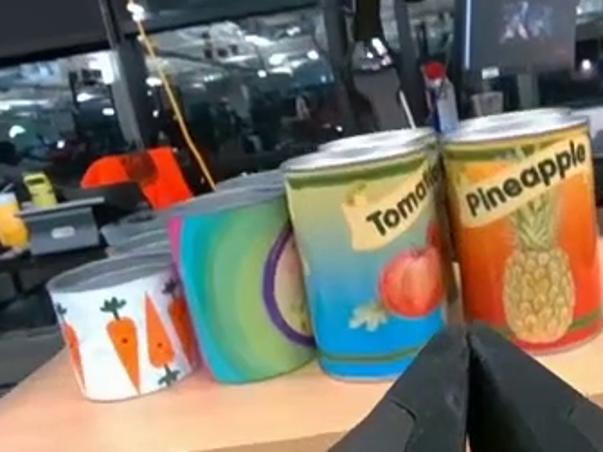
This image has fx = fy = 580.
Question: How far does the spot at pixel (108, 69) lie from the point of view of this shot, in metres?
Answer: 3.854

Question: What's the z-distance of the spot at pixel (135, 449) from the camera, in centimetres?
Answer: 25.3

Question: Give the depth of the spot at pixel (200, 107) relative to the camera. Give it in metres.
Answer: 3.885

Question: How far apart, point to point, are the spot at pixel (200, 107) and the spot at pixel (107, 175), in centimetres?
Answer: 94.0

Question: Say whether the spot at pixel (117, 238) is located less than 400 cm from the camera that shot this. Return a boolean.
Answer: true

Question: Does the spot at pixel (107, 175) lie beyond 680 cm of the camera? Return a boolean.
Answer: false

